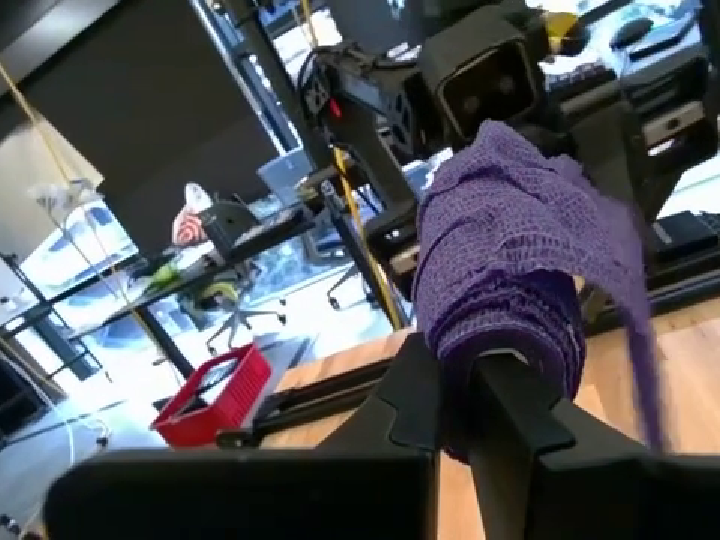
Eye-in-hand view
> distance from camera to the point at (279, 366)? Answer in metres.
Somewhere near 2.835 m.
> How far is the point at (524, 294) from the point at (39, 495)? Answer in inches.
Around 144.6 in.
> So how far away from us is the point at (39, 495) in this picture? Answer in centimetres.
295.0 cm.
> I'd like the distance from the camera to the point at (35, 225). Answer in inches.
I'd say 143.0 in.
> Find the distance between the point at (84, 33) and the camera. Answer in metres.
3.182 m.
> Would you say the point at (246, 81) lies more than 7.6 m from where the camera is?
Nope.
